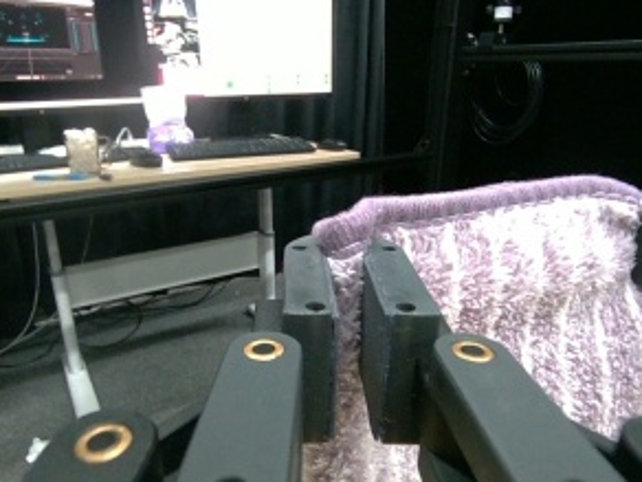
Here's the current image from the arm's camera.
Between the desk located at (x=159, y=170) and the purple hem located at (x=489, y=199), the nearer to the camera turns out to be the purple hem.
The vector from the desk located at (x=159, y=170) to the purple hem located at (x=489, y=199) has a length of one hundred sixteen centimetres.
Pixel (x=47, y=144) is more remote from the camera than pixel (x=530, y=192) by one hundred thirty-one centimetres.
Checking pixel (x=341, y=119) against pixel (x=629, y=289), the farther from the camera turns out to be pixel (x=341, y=119).
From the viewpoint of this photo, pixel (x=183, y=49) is one hundred forty-three centimetres away.
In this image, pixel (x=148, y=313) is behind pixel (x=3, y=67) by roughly seventy-four centimetres.
